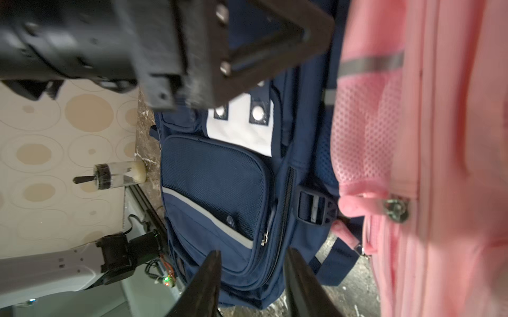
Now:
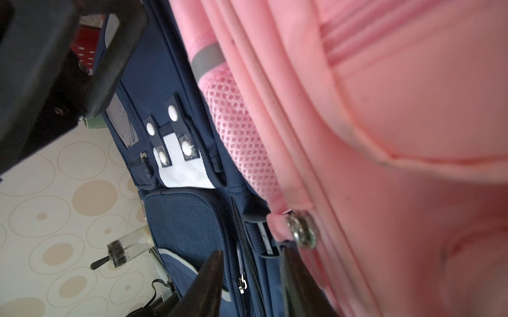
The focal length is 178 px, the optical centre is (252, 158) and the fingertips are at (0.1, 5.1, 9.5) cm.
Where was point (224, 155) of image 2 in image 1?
[301, 135]
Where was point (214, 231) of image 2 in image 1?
[254, 190]
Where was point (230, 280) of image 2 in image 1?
[257, 232]
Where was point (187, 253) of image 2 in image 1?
[202, 200]
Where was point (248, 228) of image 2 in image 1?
[303, 197]
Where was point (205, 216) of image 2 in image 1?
[249, 175]
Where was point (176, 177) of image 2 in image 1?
[227, 132]
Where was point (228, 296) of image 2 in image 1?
[250, 244]
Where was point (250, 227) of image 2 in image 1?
[305, 197]
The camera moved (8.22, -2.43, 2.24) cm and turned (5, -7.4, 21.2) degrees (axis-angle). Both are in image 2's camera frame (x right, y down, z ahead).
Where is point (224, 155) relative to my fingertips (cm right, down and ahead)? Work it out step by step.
Match in image 1: (301, 135)
Lens distortion: small
With the camera's turn undone = (301, 135) rotated by (-5, 7.4, -21.2) degrees = (316, 129)
Disparity in x = 316 - 224 = 92 px
Pixels from centre = 316 - 252 = 64 px
Depth = (focal length * move right - pixels from centre * move ahead) / disparity = (178 * 8.22 - 64 * 2.24) / 92 = (1463.16 - 143.36) / 92 = 1319.8 / 92 = 14.3 cm
Right of the camera = (x - centre x) * depth / focal length = (224 - 252) * 14.3 / 178 = -2.2 cm
Down from the camera = (y - centre y) * depth / focal length = (155 - 158) * 14.3 / 178 = -0.2 cm
From the fingertips = (right, down, depth) - fingertips = (-2.2, -0.2, 14.3) - (0.1, 5.1, 9.5) = (-2.3, -5.3, 4.8) cm
Is that point where the fingertips would close? no
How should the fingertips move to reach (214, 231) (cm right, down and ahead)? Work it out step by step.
Match in image 1: (254, 190)
Lens distortion: small
With the camera's turn undone = (254, 190) rotated by (-5, 7.4, -21.2) degrees = (292, 199)
Disparity in x = 292 - 214 = 78 px
Pixels from centre = 292 - 252 = 40 px
Depth = (focal length * move right - pixels from centre * move ahead) / disparity = (178 * 8.22 - 40 * 2.24) / 78 = (1463.16 - 89.6) / 78 = 1373.56 / 78 = 17.6 cm
Right of the camera ~ -3.7 cm
Down from the camera ~ 6.7 cm
From the fingertips = (right, down, depth) - fingertips = (-3.7, 6.7, 17.6) - (0.1, 5.1, 9.5) = (-3.8, 1.6, 8.1) cm
Is that point where the fingertips would close? no
